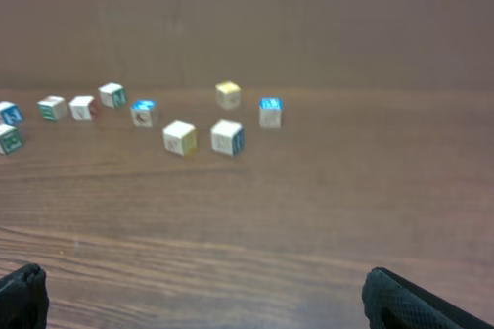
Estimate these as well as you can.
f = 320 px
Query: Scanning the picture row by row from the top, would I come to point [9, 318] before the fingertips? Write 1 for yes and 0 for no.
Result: 0.
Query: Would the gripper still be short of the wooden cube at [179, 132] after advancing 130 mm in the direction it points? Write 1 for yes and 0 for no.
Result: 1
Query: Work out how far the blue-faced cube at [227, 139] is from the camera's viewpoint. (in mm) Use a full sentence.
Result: The depth of the blue-faced cube at [227, 139] is 399 mm.
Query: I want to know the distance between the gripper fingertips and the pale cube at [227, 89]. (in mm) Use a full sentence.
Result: The distance separating the pale cube at [227, 89] from the fingertips is 430 mm.
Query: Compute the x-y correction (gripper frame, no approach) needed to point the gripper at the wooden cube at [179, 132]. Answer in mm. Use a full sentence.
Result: To center the wooden cube at [179, 132] on the tool axis, the gripper moves 44 mm to the left and 58 mm down.
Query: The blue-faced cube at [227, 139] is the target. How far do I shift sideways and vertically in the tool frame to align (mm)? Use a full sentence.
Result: To center the blue-faced cube at [227, 139] on the tool axis, the gripper moves 17 mm to the right and 64 mm down.
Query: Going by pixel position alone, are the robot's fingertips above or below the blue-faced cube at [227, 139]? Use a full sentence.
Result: In the camera image, the robot's fingertips are below the blue-faced cube at [227, 139].
